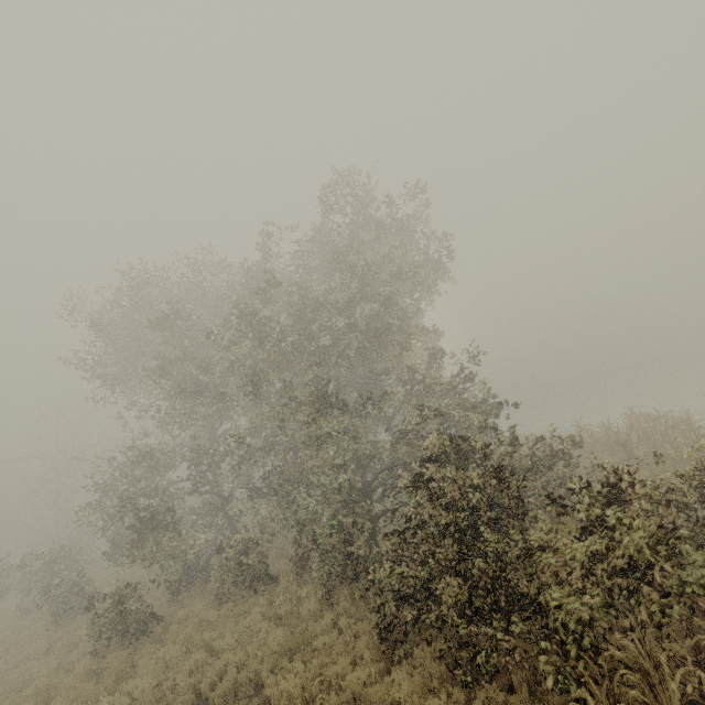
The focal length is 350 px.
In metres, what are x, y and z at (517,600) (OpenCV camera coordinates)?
(3.21, 4.85, 6.88)

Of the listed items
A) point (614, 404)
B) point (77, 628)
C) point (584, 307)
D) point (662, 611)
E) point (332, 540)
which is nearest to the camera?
point (662, 611)

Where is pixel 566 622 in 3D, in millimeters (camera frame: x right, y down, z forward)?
(3383, 4270, 5566)

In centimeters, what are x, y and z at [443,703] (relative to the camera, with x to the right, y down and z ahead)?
(166, 641, 644)

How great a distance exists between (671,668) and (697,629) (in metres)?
0.94

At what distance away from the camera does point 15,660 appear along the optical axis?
46.1 ft

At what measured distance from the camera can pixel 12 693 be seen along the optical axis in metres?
11.4

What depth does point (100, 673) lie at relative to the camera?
1186 cm

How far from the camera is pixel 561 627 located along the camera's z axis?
225 inches

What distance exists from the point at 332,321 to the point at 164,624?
1324cm

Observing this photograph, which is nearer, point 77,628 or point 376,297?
point 376,297

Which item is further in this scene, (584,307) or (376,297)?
(584,307)

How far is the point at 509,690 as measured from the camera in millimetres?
6840

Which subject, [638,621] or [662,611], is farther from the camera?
[638,621]

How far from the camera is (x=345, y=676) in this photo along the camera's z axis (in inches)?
325

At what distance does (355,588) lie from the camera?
11078 millimetres

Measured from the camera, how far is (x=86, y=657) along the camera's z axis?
1232cm

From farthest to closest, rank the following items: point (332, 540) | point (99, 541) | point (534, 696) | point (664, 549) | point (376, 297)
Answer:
point (99, 541)
point (376, 297)
point (332, 540)
point (534, 696)
point (664, 549)

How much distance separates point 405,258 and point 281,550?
1541cm

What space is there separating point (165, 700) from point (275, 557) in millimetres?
8479

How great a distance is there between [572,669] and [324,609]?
26.3 ft
